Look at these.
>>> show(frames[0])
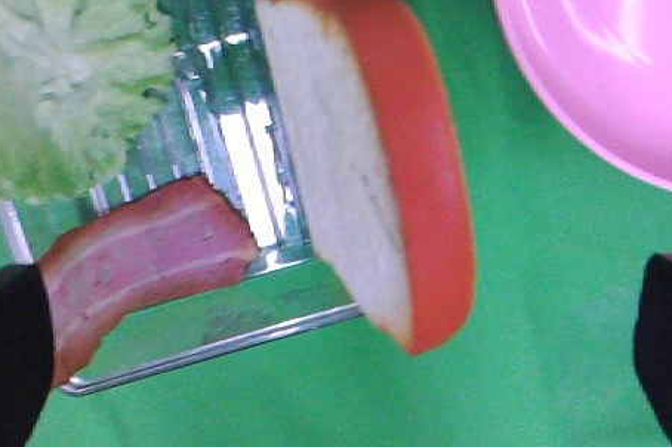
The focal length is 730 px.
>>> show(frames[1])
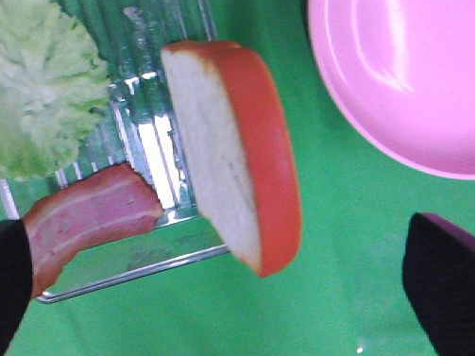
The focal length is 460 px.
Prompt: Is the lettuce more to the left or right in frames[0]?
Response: left

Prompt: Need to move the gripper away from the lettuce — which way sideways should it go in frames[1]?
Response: right

